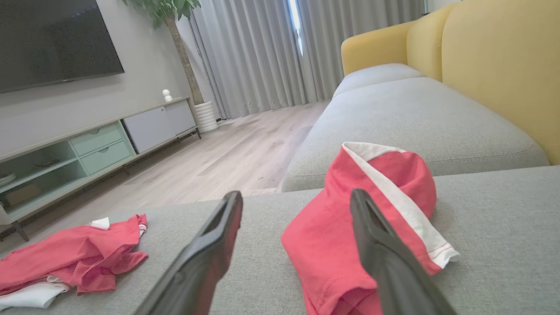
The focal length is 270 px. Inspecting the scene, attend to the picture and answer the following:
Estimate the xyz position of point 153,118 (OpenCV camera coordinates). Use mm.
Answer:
(-1157, -353, 2530)

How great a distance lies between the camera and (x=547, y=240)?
8.58 inches

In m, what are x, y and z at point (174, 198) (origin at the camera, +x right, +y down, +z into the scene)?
(-0.628, 0.247, 1.602)

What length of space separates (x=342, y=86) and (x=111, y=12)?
235.4cm

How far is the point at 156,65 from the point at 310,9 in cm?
190.7

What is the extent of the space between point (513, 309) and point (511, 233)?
3.72 inches

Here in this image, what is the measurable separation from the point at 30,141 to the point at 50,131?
159 mm

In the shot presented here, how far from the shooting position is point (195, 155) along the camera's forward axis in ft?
8.108

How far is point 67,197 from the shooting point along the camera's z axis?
217.5 centimetres

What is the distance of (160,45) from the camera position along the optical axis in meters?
3.210

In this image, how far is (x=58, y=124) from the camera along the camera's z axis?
2.124 m

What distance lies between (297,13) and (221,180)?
2.591m

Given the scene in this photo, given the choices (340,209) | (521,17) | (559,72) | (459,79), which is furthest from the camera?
(459,79)

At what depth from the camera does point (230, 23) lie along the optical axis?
11.918ft

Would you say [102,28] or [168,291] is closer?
[168,291]

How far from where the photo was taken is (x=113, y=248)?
1.087 feet

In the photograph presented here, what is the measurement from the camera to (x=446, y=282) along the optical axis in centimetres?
20.4

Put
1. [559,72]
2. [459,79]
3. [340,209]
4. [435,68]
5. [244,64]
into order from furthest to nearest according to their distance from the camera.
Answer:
[244,64] → [435,68] → [459,79] → [559,72] → [340,209]

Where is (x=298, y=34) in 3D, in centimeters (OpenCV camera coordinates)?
(23.1, -154.2, 345.2)

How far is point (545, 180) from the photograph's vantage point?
31.4 centimetres

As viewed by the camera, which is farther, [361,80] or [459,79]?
[361,80]

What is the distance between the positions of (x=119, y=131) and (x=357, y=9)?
2.811m

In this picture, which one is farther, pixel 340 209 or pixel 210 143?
pixel 210 143
